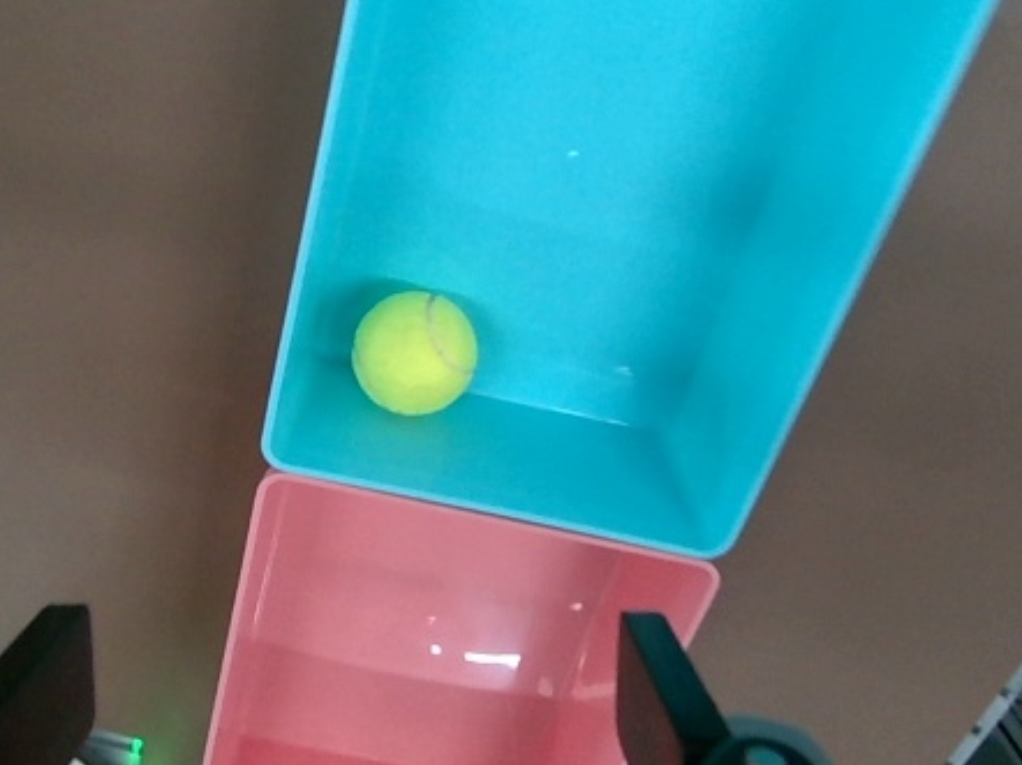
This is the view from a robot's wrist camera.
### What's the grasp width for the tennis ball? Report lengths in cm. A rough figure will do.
roughly 6 cm

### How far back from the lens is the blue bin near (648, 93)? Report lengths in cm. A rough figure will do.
Roughly 44 cm.

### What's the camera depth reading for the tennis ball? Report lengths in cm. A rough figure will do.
About 45 cm from the camera.

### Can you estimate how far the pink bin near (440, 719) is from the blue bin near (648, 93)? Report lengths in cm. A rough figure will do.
About 45 cm, straight-line.

